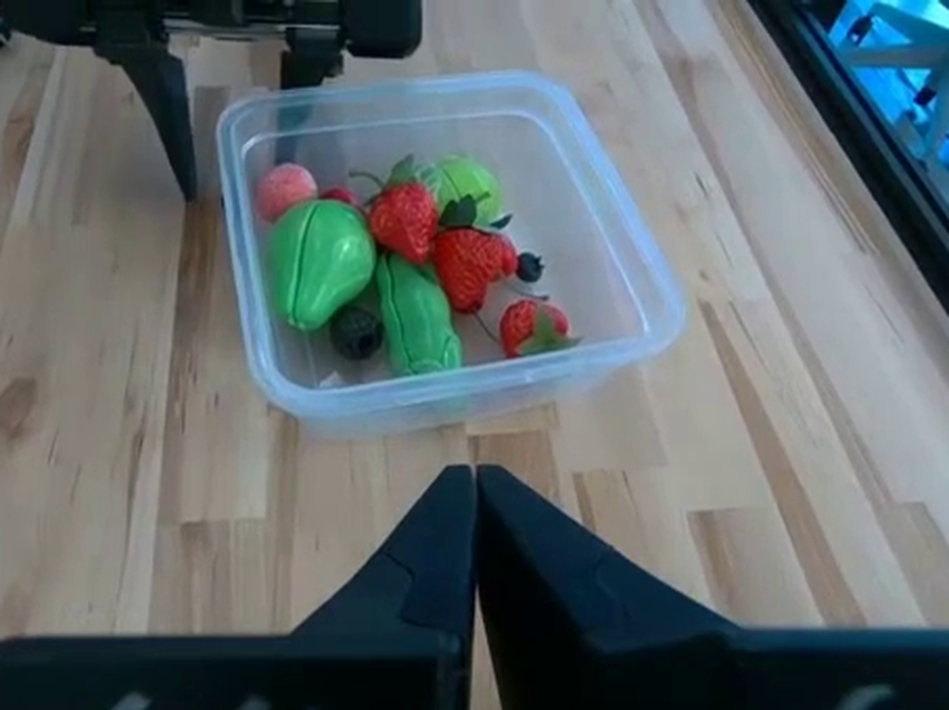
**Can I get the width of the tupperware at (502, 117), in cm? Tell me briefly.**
The width across the tupperware at (502, 117) works out to 17.3cm.

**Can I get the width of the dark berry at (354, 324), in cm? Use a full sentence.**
The width across the dark berry at (354, 324) works out to 2.5cm.

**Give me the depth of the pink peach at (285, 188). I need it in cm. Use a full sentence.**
Relative to the camera, the pink peach at (285, 188) sits at a depth of 32.1cm.

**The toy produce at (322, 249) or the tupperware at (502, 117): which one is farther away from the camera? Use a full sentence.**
In terms of distance to the camera, between the toy produce at (322, 249) and the tupperware at (502, 117) the larger belongs to the tupperware.

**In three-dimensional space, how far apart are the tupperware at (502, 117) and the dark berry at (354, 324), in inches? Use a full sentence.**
In the real scene, the tupperware at (502, 117) and the dark berry at (354, 324) are separated by 5.3in, point to point.

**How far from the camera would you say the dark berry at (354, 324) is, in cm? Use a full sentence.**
Measured from the camera, the dark berry at (354, 324) is 31.6cm away.

